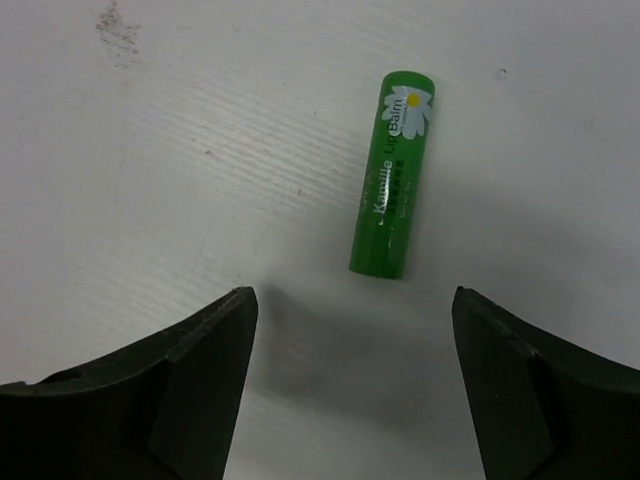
Input: How far in front of the tool tip does the green lip-balm tube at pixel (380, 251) sit along the approach axis, ignoring sideways offset?
Output: It's 0.4in.
